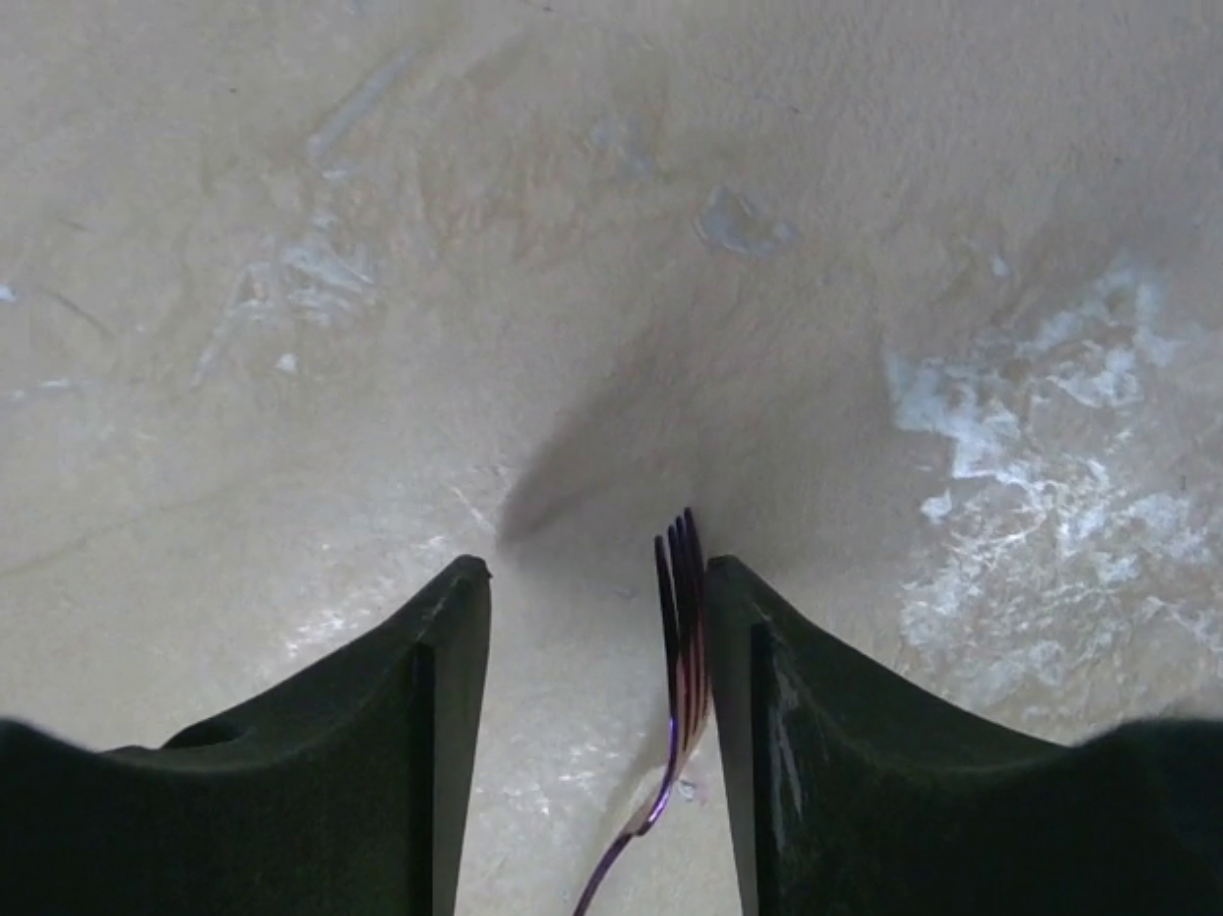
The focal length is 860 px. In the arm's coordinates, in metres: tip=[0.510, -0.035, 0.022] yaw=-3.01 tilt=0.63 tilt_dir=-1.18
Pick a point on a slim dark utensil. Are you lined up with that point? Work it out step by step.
Slim dark utensil: pixel (679, 565)
Where the gripper would land if lowered vertically: (605, 556)
Gap right in the picture ≈ 0.014 m
Gap up in the picture ≈ 0.000 m
Picture right, in the arm's axes = (cos(yaw), sin(yaw)) = (cos(-3.01), sin(-3.01)) = (-0.991, -0.131)
Picture up, in the arm's axes = (-sin(yaw), cos(yaw)) = (0.131, -0.991)
Move = gap right × picture right + gap up × picture up = 0.014 × (-0.991, -0.131) + 0.000 × (0.131, -0.991) = (-0.014, -0.002) m
New position = tip + move = (0.510, -0.035) + (-0.014, -0.002) = (0.496, -0.037) m
Distance to move = √((-0.014)² + (-0.002)²) = 0.014 m
Lined up (within 0.02 m)? 0.014 < 0.02, so yes
